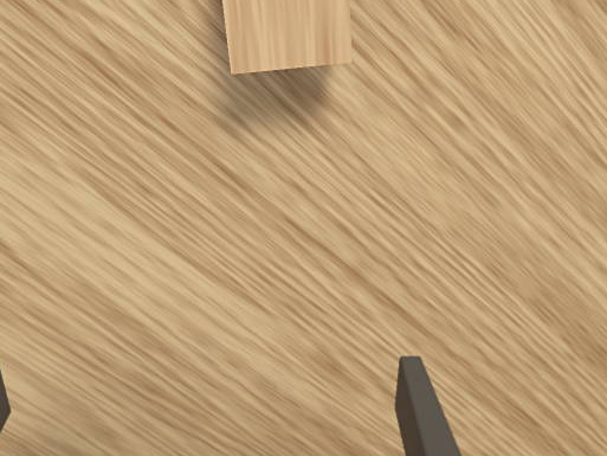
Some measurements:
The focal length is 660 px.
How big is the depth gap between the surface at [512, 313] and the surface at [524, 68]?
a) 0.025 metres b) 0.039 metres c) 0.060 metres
b)
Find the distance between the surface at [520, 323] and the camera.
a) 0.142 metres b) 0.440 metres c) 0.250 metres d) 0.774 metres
c)
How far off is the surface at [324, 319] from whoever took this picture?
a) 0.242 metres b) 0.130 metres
a)
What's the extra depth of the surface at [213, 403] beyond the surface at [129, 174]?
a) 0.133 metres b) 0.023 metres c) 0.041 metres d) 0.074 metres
c)
